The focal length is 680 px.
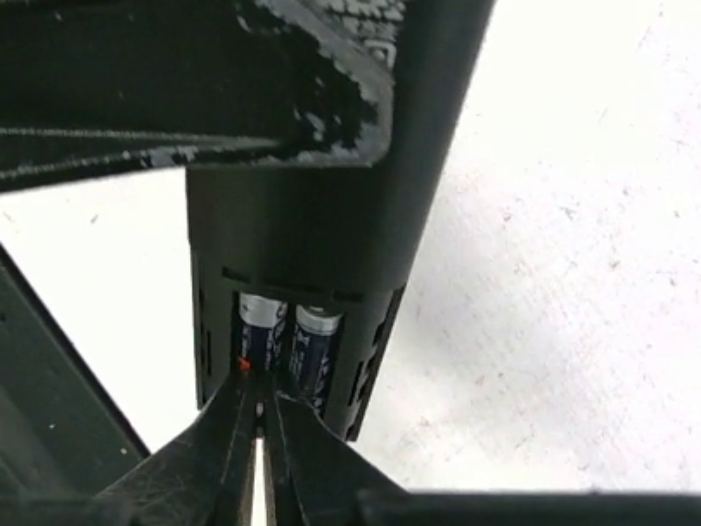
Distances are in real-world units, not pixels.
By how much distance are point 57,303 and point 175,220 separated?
6.4 centimetres

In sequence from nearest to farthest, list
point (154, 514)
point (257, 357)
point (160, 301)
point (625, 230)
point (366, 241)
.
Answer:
1. point (154, 514)
2. point (366, 241)
3. point (257, 357)
4. point (625, 230)
5. point (160, 301)

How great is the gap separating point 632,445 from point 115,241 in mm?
211

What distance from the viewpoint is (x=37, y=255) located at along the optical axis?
268mm

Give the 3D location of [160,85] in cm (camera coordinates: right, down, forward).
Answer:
(-2.4, -2.2, 8.4)

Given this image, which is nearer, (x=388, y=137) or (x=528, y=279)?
(x=388, y=137)

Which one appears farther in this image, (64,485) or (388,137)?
(64,485)

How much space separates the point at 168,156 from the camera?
8.9cm

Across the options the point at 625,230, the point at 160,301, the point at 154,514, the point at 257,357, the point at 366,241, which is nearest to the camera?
the point at 154,514

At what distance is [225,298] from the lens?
0.401 ft

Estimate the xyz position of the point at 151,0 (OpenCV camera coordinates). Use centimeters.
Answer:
(-2.3, -3.0, 7.8)

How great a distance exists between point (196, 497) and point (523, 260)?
0.192 meters

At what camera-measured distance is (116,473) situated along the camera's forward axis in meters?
0.284

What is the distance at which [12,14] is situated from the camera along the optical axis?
0.258 feet

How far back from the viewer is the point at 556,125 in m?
0.241

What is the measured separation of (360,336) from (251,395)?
0.076 ft

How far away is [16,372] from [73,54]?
9.37 inches

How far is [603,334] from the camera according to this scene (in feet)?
0.829

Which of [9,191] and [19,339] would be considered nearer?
[9,191]

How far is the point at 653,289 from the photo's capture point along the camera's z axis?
0.248m

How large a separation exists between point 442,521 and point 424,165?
7.1 cm

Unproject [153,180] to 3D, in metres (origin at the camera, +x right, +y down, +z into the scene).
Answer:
(-0.076, -0.032, 0.258)

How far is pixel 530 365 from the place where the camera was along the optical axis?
25.7cm
